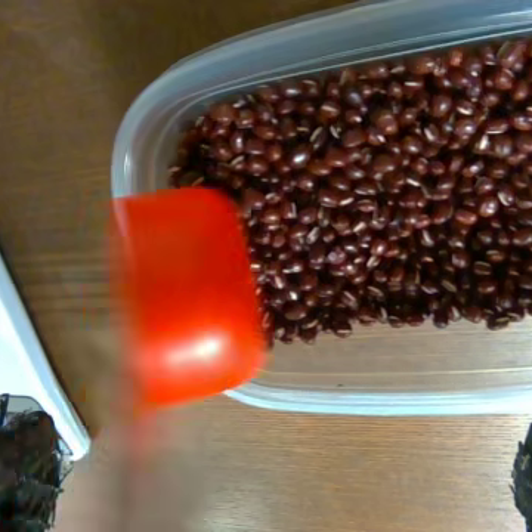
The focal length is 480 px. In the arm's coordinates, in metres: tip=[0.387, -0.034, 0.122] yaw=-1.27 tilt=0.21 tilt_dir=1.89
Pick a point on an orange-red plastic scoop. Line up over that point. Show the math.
Orange-red plastic scoop: at (175, 352)
Where the gripper would land: (345, 263)
Gap right in the image ≈ -0.035 m
Gap up in the image ≈ 0.001 m
Image right, in the arm's axes = (cos(yaw), sin(yaw)) = (cos(-1.27), sin(-1.27)) = (0.296, -0.955)
Image up, in the arm's axes = (-sin(yaw), cos(yaw)) = (0.955, 0.296)
Move = gap right * image right + gap up * image up = -0.035 * (0.296, -0.955) + 0.001 * (0.955, 0.296) = (-0.009, 0.034) m
Target = tip + move = (0.387, -0.034) + (-0.009, 0.034) = (0.378, 0.000) m
Length of the move = sqrt((-0.009)^2 + 0.034^2) = 0.035 m
Already lined up (within 0.02 m)? 0.035 >= 0.02, so no
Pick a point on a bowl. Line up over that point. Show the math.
Bowl: at (457, 370)
Where the gripper would land: (345, 263)
Gap right in the image ≈ 0.052 m
Gap up in the image ≈ -0.072 m
Image right, in the arm's axes = (cos(yaw), sin(yaw)) = (cos(-1.27), sin(-1.27)) = (0.296, -0.955)
Image up, in the arm's axes = (-sin(yaw), cos(yaw)) = (0.955, 0.296)
Move = gap right * image right + gap up * image up = 0.052 * (0.296, -0.955) + (-0.072) * (0.955, 0.296) = (-0.053, -0.071) m
Target = tip + move = (0.387, -0.034) + (-0.053, -0.071) = (0.334, -0.105) m
Length of the move = sqrt((-0.053)^2 + (-0.071)^2) = 0.089 m
Already lined up (within 0.02 m)? 0.089 >= 0.02, so no
